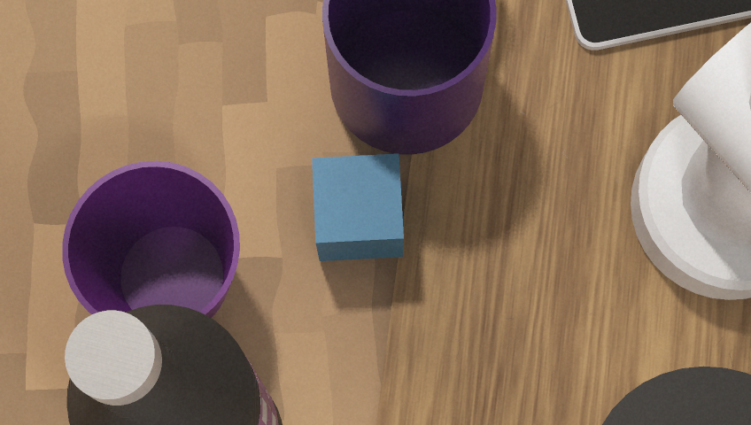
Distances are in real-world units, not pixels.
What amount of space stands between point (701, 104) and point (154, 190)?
28.6 cm

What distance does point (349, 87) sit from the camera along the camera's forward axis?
758 mm

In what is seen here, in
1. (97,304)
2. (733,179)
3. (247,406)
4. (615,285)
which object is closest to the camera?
(247,406)

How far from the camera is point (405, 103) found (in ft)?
2.441

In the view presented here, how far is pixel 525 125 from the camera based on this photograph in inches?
32.91

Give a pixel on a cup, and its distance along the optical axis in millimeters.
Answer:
(151, 241), 820 millimeters

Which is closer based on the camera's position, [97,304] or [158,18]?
[97,304]

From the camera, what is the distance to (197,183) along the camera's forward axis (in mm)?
757

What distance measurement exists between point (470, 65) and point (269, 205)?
15.4 centimetres

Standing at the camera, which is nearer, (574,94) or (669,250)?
(669,250)

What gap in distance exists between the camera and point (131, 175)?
0.759 metres

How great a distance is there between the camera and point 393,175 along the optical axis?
0.783 m

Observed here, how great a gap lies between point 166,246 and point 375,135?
5.02 inches

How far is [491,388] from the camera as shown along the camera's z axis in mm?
801

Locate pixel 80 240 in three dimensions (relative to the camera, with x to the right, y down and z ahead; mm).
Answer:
(-147, 14, 758)

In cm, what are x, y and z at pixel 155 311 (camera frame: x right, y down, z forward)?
(-8.9, 4.0, 61.6)

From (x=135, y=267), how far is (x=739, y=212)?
318 millimetres

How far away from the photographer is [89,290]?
2.482ft
